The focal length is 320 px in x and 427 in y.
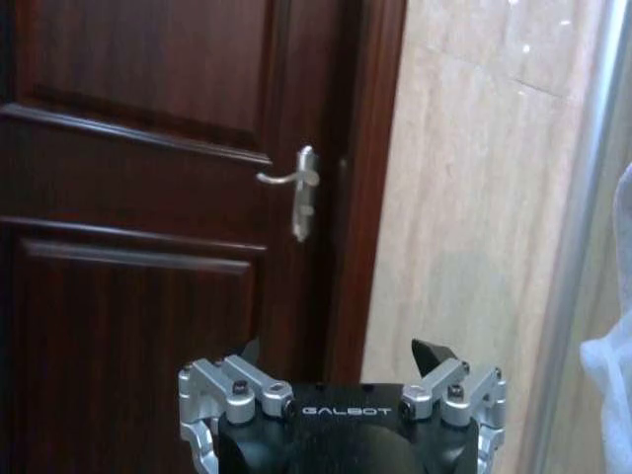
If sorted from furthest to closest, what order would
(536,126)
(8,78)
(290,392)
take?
(536,126) > (8,78) > (290,392)

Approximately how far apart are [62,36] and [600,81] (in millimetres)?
1050

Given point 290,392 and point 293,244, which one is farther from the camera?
point 293,244

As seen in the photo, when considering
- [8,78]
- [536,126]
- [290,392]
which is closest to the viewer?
[290,392]

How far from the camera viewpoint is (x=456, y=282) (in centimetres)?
67.7

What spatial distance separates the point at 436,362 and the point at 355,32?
1.793 feet

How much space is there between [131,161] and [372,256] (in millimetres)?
446

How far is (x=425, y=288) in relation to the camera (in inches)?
25.83

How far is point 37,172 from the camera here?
52.5 centimetres

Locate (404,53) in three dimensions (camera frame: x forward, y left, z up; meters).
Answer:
(0.578, -0.148, 0.255)

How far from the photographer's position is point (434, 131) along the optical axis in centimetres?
61.6

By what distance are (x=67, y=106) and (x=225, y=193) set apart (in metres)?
0.270

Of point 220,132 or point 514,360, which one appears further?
point 514,360

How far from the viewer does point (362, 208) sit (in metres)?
0.575

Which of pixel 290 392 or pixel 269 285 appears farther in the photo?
pixel 269 285

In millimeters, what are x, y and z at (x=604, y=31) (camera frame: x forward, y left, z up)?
(706, -619, 348)

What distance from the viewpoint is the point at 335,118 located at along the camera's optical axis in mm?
637

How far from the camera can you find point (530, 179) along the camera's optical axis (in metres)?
0.703

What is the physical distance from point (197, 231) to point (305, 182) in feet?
0.715

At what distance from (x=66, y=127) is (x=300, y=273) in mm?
449

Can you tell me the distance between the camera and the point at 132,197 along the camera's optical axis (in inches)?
22.49

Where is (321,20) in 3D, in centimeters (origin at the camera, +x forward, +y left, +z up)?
(61.4, 0.1, 31.9)

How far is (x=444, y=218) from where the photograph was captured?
648mm
